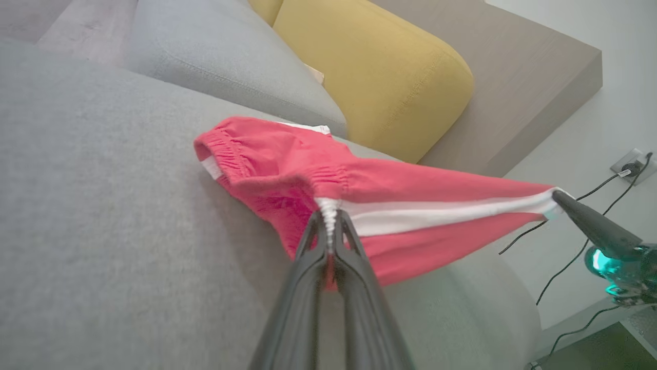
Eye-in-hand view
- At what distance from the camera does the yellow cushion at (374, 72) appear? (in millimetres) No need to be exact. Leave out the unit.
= 814
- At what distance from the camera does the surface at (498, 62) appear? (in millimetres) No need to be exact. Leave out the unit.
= 821
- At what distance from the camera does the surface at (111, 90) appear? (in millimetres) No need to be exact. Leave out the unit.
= 234
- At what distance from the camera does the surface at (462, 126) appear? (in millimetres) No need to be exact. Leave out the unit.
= 893
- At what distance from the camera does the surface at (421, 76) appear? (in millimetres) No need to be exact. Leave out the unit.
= 712
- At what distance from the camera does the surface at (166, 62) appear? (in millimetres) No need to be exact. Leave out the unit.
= 473
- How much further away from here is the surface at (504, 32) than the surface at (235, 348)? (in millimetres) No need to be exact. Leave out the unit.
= 673
